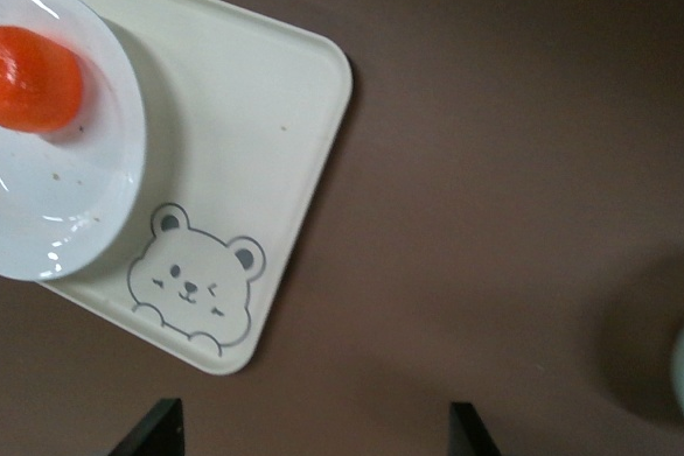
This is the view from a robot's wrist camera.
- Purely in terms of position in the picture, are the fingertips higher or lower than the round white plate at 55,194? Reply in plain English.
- In the picture, the fingertips appear lower than the round white plate at 55,194.
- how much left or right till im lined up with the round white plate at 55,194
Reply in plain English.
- 23.7 cm left to line up with the round white plate at 55,194.
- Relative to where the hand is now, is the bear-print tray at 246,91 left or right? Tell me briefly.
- The bear-print tray? left.
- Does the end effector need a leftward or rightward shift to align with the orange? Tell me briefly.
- Left!
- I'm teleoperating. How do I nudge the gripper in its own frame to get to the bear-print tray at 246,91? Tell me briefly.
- Shift 6.4 cm left, 15.6 cm up and 19.3 cm forward.
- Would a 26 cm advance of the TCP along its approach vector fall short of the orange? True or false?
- false
